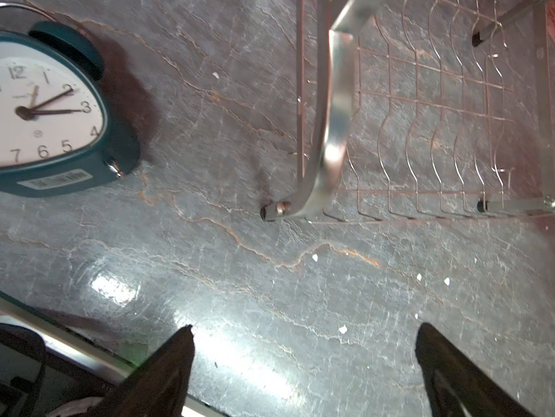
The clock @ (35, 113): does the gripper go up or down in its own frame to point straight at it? up
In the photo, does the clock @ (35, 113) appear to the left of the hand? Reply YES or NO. YES
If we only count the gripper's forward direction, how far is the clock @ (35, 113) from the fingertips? 8.0 cm
